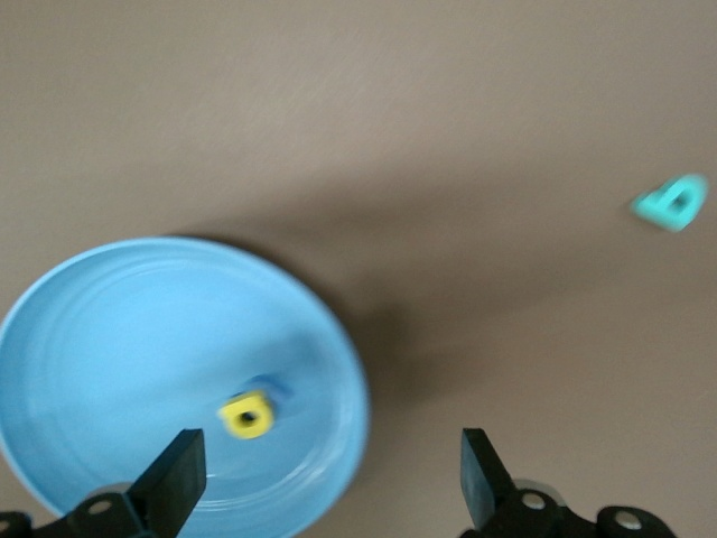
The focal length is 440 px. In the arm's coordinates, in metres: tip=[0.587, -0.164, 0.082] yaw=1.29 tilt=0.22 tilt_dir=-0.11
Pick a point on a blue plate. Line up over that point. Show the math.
Blue plate: at (140, 335)
Where the gripper would land: (337, 355)
Offset right in the image: about -0.108 m
Offset up in the image: about 0.007 m
Image right, in the arm's axes = (cos(yaw), sin(yaw)) = (cos(1.29), sin(1.29)) = (0.277, 0.961)
Image up, in the arm's axes = (-sin(yaw), cos(yaw)) = (-0.961, 0.277)
Move = offset right * image right + offset up * image up = -0.108 * (0.277, 0.961) + 0.007 * (-0.961, 0.277) = (-0.037, -0.102) m
Target = tip + move = (0.587, -0.164) + (-0.037, -0.102) = (0.550, -0.266) m
Length of the move = sqrt((-0.037)^2 + (-0.102)^2) = 0.109 m
Lined up to begin with (within 0.02 m)? 0.109 >= 0.02, so no
